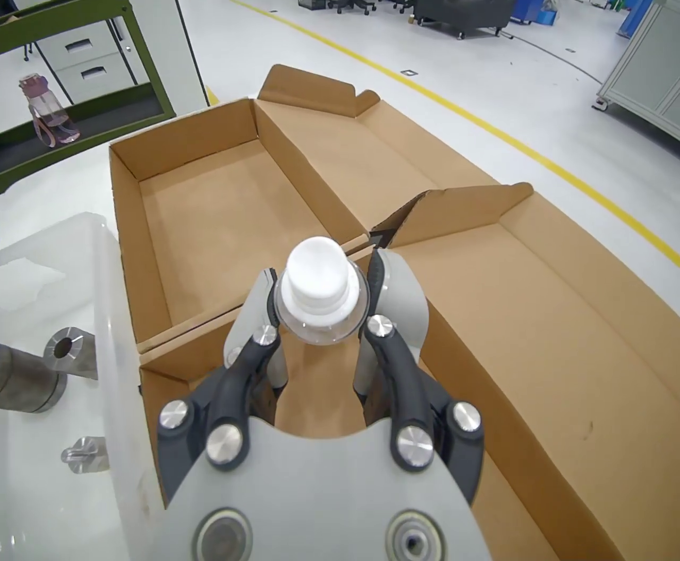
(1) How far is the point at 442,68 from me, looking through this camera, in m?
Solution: 2.210 meters
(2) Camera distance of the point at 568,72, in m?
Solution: 2.405 meters
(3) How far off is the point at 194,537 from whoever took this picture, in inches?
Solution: 1.7 inches
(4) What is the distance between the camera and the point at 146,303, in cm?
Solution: 22.9 centimeters
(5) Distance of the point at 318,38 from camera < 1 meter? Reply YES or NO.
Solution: NO
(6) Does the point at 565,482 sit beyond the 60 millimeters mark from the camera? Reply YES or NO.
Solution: YES
